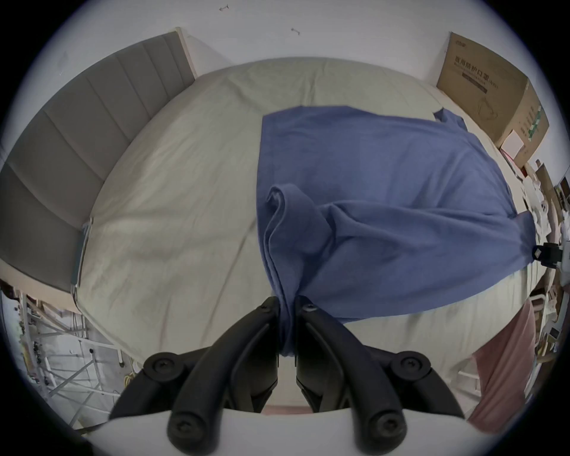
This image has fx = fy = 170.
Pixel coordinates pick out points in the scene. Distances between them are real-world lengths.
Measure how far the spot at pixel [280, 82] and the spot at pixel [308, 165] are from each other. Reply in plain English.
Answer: Somewhere around 14.7 inches.
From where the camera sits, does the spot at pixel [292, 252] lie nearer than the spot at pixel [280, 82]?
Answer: Yes.
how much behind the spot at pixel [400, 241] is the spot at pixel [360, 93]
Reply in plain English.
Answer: 6.8 inches, approximately.
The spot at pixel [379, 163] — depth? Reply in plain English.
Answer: Estimated at 7.4 inches.
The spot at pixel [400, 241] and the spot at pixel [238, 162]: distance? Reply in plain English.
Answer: roughly 8.6 inches
